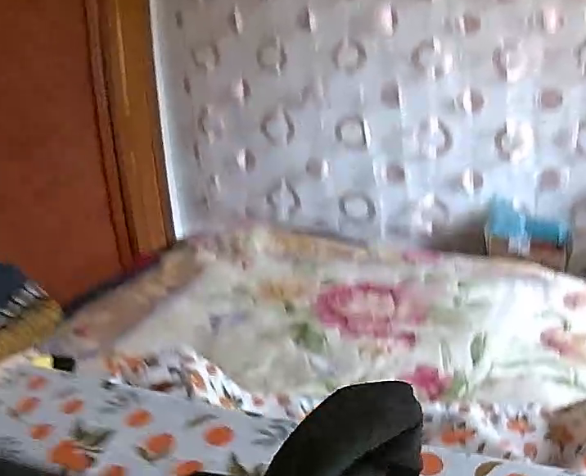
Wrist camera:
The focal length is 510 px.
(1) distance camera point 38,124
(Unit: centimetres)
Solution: About 107.7 cm.
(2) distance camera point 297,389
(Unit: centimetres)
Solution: About 79.0 cm.
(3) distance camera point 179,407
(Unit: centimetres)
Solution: About 34.0 cm.
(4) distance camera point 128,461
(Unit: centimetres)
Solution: About 28.6 cm.
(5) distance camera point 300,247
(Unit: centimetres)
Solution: About 141.8 cm.
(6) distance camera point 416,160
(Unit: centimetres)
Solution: About 192.7 cm.
